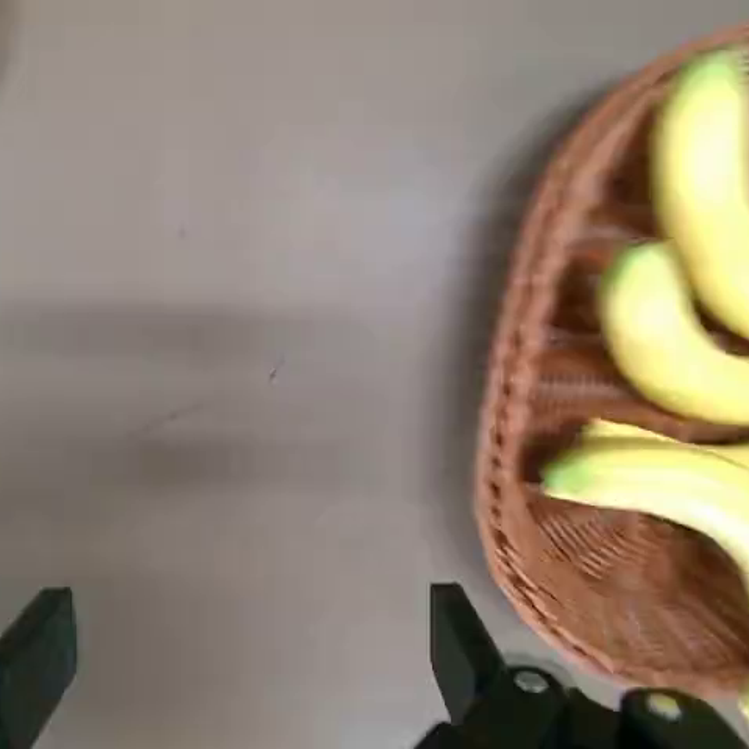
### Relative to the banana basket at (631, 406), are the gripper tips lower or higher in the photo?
Lower.

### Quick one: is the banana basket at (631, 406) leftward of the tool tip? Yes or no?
no

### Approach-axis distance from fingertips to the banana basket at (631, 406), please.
About 17.7 centimetres.

